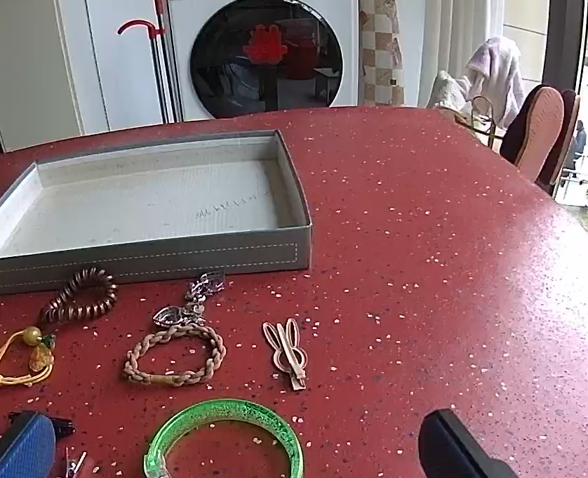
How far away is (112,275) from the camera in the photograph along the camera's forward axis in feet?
0.956

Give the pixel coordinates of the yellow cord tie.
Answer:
(19, 361)

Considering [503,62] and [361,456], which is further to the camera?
[503,62]

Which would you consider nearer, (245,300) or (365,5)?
(245,300)

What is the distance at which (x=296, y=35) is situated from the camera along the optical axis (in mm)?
1275

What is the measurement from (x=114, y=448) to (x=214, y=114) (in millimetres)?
1313

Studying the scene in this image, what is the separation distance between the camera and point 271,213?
0.374m

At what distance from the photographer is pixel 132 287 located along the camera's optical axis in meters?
0.296

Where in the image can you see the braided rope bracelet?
(175, 354)

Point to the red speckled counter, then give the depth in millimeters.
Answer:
(457, 304), 284 millimeters

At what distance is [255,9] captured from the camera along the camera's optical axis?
1210 millimetres

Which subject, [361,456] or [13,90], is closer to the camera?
[361,456]

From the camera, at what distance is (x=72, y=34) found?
99.5 centimetres

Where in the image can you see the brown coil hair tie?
(80, 297)

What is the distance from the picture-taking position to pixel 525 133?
81.0 centimetres

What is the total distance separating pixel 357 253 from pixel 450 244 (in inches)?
3.27

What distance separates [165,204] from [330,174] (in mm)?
172

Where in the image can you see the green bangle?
(226, 473)

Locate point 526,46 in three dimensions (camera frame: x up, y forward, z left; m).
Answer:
(0.831, 1.509, -1.000)

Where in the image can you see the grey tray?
(135, 262)

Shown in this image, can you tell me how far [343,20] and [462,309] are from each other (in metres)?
1.250

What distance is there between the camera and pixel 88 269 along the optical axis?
11.22 inches

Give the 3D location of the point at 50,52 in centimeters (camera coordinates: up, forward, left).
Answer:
(50.6, 91.6, 60.4)
